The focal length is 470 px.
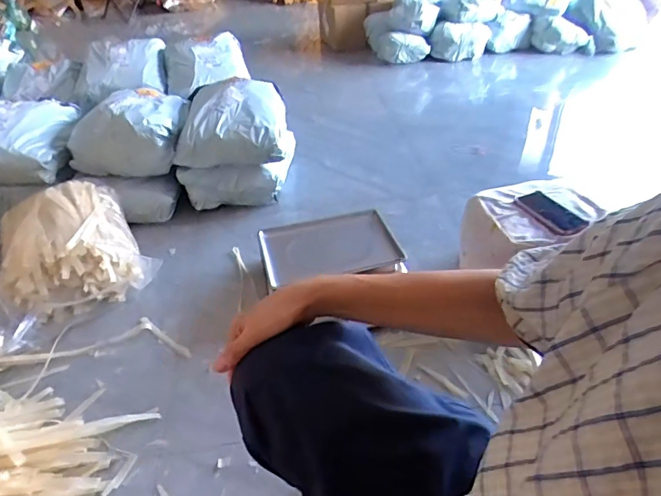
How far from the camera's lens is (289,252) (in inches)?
47.64

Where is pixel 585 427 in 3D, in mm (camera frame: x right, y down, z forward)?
(126, 89, 235)

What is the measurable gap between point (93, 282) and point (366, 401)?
0.931 meters

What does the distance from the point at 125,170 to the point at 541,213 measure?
117.6 cm

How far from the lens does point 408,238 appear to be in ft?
4.263

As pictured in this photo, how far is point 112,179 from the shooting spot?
1370 mm

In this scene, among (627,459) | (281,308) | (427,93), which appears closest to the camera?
(627,459)

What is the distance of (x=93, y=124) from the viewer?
1421 mm

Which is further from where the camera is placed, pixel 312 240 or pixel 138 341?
pixel 312 240

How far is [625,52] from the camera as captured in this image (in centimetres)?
236.3

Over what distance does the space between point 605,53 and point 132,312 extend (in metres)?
2.471

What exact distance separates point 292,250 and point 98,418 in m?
0.565

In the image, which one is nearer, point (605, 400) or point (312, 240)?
point (605, 400)

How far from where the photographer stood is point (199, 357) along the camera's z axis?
41.38 inches

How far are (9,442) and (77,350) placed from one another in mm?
242

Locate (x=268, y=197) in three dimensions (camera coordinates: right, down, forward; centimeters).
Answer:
(-20.1, -16.3, 153.0)

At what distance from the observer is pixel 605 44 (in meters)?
2.314

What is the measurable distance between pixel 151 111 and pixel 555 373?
4.673 feet

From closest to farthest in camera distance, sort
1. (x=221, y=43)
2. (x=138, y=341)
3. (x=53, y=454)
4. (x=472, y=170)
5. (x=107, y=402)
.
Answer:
(x=53, y=454), (x=107, y=402), (x=138, y=341), (x=472, y=170), (x=221, y=43)

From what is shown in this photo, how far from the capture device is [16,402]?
2.960ft

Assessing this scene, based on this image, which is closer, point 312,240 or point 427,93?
point 312,240

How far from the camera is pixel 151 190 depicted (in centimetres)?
142.8

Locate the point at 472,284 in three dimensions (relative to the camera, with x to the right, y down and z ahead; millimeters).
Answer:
(139, 36, 463)
